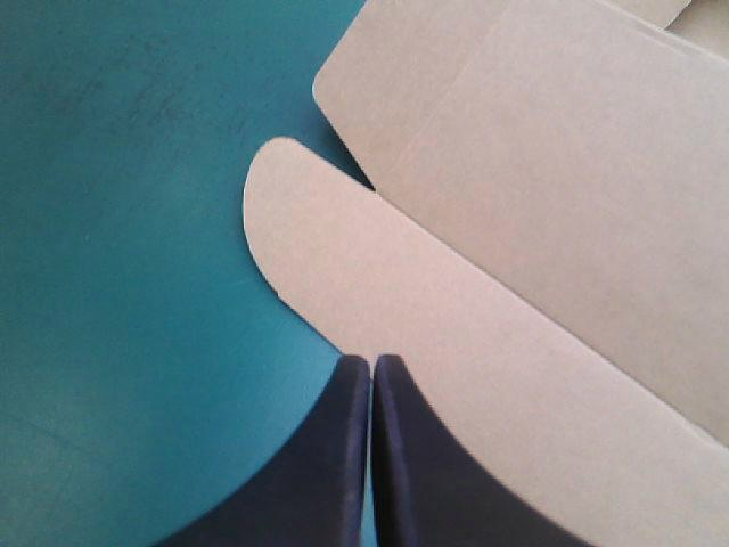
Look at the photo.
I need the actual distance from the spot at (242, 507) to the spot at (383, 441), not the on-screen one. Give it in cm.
Approximately 2.9 centimetres.

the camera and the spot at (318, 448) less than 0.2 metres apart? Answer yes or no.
Yes.

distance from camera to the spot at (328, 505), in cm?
Approximately 6.7 centimetres.

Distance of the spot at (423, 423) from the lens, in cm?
Approximately 9.1 centimetres.

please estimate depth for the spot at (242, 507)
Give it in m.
Approximately 0.067 metres.

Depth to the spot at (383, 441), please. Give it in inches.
Approximately 3.5 inches.

